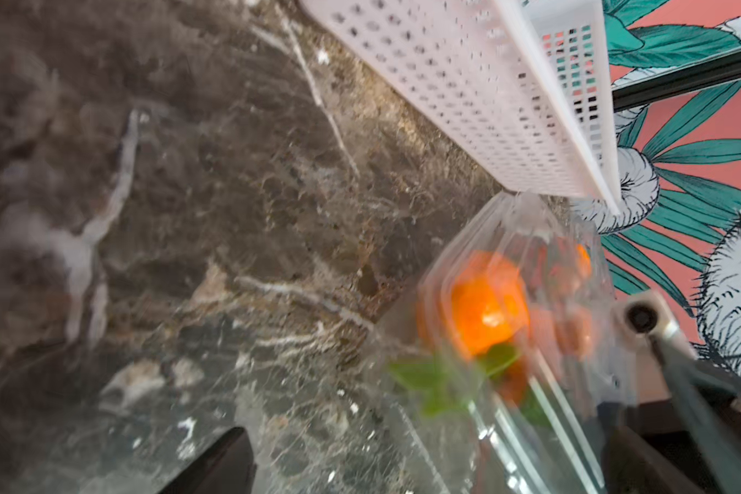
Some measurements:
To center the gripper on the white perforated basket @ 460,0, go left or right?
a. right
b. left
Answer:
a
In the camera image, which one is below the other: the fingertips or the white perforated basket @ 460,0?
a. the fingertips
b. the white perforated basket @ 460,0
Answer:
a
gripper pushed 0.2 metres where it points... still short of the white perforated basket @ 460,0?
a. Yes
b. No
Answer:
b
